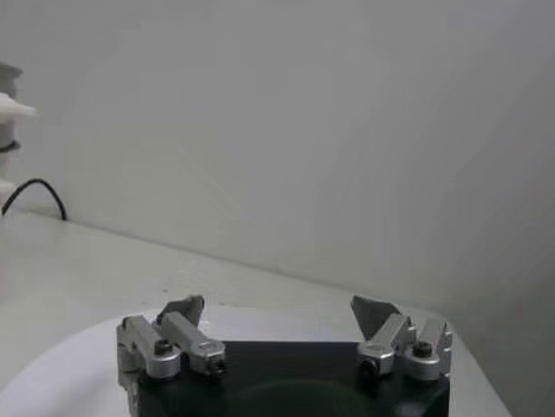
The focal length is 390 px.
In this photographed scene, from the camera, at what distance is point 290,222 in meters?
0.591

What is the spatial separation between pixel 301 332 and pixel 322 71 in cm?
35.0

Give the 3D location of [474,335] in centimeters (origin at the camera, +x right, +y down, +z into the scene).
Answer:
(29.4, 18.9, 59.2)

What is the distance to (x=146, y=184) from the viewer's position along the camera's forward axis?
0.609m

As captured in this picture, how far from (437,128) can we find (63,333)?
50.7 centimetres

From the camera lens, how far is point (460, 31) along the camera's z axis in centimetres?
51.5

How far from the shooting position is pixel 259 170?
58.2 centimetres

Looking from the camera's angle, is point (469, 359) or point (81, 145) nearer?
point (469, 359)

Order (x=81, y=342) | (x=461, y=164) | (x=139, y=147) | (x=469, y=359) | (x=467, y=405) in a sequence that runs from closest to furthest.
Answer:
(x=81, y=342)
(x=467, y=405)
(x=469, y=359)
(x=461, y=164)
(x=139, y=147)

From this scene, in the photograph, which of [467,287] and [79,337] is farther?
[467,287]

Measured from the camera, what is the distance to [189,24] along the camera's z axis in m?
0.567

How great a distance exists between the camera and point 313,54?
0.543 meters

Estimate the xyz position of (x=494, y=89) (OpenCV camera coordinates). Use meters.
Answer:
(0.284, -0.156, 0.523)

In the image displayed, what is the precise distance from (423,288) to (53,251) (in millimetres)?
527

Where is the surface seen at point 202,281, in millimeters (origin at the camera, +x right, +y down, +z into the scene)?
(-102, 98, 520)

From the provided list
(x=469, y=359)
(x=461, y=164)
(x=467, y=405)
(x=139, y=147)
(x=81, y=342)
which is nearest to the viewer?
(x=81, y=342)

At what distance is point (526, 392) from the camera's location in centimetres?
59.9

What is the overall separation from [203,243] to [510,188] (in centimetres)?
44.8

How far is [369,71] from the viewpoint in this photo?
537 mm

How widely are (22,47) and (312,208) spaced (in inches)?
20.89

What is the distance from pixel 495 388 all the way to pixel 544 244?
23.4 centimetres

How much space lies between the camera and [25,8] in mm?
599
